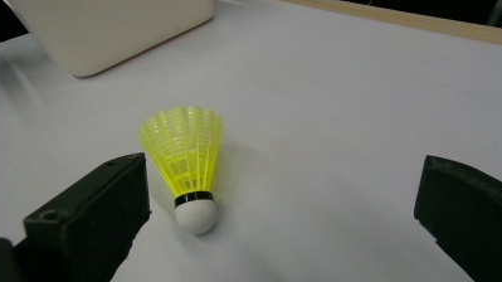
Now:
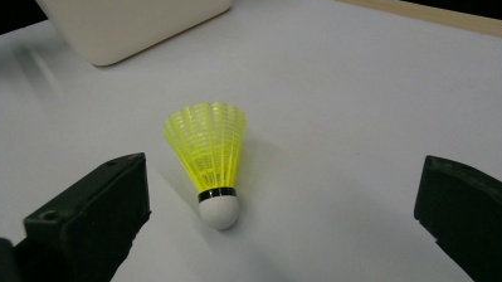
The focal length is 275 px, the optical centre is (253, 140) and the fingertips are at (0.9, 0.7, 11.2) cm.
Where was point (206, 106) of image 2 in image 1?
[181, 110]
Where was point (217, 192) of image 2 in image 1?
[193, 197]
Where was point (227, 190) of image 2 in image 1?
[203, 194]
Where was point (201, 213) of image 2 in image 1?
[177, 218]
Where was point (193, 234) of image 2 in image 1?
[169, 240]
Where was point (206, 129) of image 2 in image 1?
[181, 133]
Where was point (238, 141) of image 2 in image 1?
[214, 145]
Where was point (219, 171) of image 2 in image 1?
[195, 176]
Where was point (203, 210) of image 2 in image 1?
[178, 215]
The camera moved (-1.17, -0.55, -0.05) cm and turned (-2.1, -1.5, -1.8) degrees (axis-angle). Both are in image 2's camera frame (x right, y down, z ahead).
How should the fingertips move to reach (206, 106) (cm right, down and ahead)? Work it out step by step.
In image 1: (181, 110)
Lens distortion: small
Corrected for the turn = (181, 110) rotated by (2.1, 1.5, 1.8) degrees = (189, 98)
Shift in x = 189 - 206 = -17 px
Pixels from centre = 189 - 253 = -64 px
Depth = (focal length · move right - pixels from centre · move ahead) / shift = (275 · (-1.17) - (-64) · (-0.05)) / (-17) = (-321.75 - 3.2) / (-17) = -324.95 / (-17) = 19.1 cm
Right of the camera = (x - centre x) · depth / focal length = (206 - 253) · 19.1 / 275 = -3.3 cm
Down from the camera = (y - centre y) · depth / focal length = (106 - 140) · 19.1 / 275 = -2.4 cm
From the fingertips = (right, down, depth) - fingertips = (-3.3, -2.4, 19.1) - (0.9, 0.7, 11.2) = (-4.2, -3.1, 7.9) cm
Would closing now pinch that exact spot? no
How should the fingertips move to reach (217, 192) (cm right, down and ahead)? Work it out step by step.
In image 1: (193, 197)
Lens distortion: small
Corrected for the turn = (193, 197) rotated by (2.1, 1.5, 1.8) degrees = (199, 185)
Shift in x = 199 - 217 = -18 px
Pixels from centre = 199 - 253 = -54 px
Depth = (focal length · move right - pixels from centre · move ahead) / shift = (275 · (-1.17) - (-54) · (-0.05)) / (-18) = (-321.75 - 2.7) / (-18) = -324.45 / (-18) = 18.0 cm
Right of the camera = (x - centre x) · depth / focal length = (217 - 253) · 18.0 / 275 = -2.4 cm
Down from the camera = (y - centre y) · depth / focal length = (192 - 140) · 18.0 / 275 = 3.4 cm
From the fingertips = (right, down, depth) - fingertips = (-2.4, 3.4, 18.0) - (0.9, 0.7, 11.2) = (-3.3, 2.7, 6.8) cm
Would closing now pinch that exact spot? no
